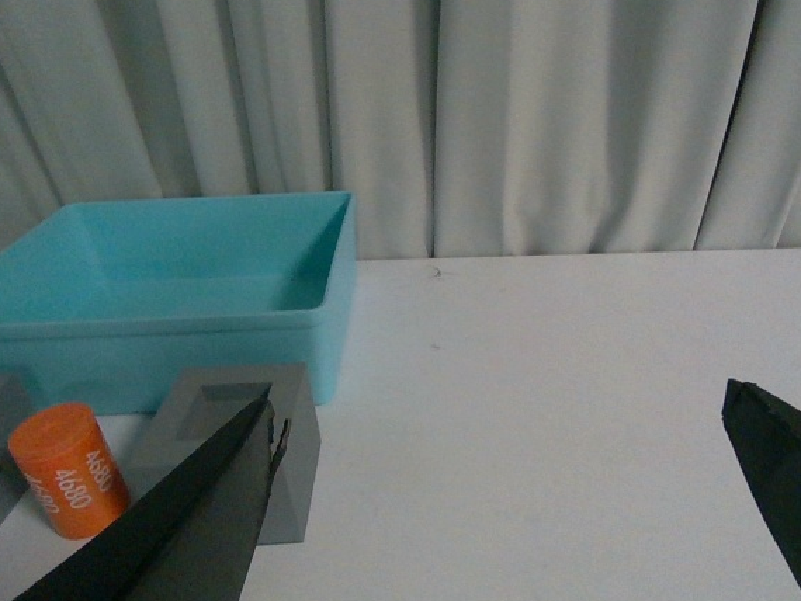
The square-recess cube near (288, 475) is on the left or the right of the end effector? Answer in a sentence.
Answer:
Compared with the jaws, the square-recess cube near (288, 475) is off to the left.
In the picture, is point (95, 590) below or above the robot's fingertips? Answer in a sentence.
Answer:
Point (95, 590) appears below the robot's fingertips in the picture.
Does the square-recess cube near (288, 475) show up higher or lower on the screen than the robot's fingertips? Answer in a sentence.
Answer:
In the frame, the square-recess cube near (288, 475) appears lower than the robot's fingertips.
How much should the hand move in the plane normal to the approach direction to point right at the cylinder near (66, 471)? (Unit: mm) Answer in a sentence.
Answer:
In gripper coordinates, pointing the fingers straight at the cylinder near (66, 471) calls for a shift of 232mm left and 203mm down.
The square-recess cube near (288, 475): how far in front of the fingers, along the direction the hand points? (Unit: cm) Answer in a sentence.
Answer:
The along-axis distance from the fingertips to the square-recess cube near (288, 475) works out to 15.4cm.
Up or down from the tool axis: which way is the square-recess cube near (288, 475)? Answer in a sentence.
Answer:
In the end effector's frame, the vertical direction toward the square-recess cube near (288, 475) is down.
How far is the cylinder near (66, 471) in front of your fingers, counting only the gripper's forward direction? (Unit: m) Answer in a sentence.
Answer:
Counting only the direction the gripper points, the cylinder near (66, 471) is ahead of the jaw tips by 0.158m.
